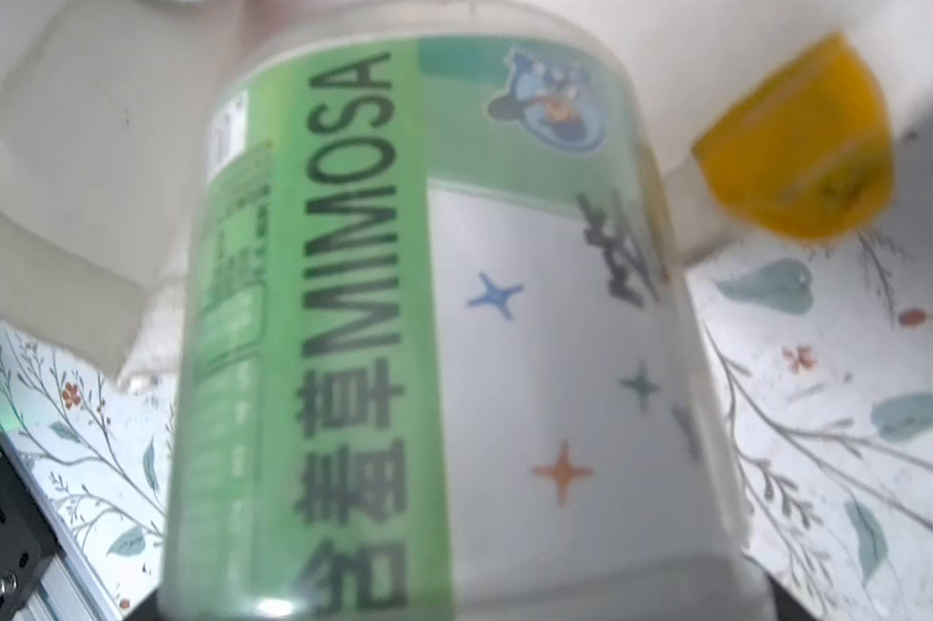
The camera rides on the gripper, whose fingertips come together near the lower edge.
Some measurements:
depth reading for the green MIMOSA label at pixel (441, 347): 6.5 cm
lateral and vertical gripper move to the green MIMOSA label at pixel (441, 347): left by 0.5 cm and up by 5.2 cm
